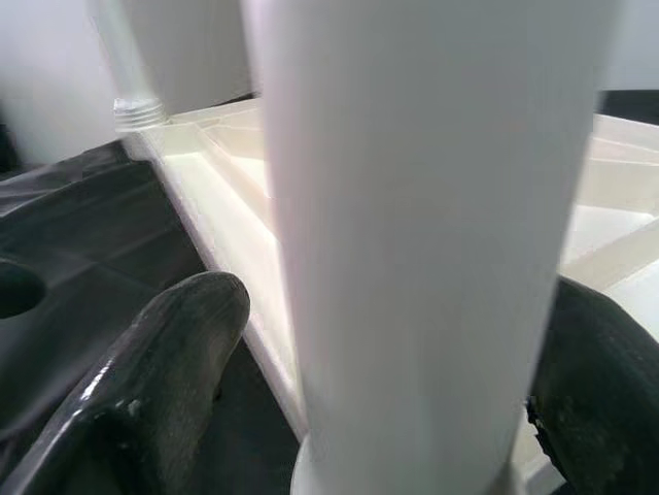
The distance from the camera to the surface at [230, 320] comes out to 3.2 inches.
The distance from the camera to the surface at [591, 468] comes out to 2.4 inches.
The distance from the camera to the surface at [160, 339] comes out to 2.5 inches.
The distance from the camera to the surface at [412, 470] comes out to 2.5 inches.
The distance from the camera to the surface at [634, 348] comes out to 2.4 inches.
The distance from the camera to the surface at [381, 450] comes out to 2.5 inches.
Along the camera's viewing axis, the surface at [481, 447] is 2.5 inches out.
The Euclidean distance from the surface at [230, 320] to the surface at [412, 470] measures 1.7 inches.
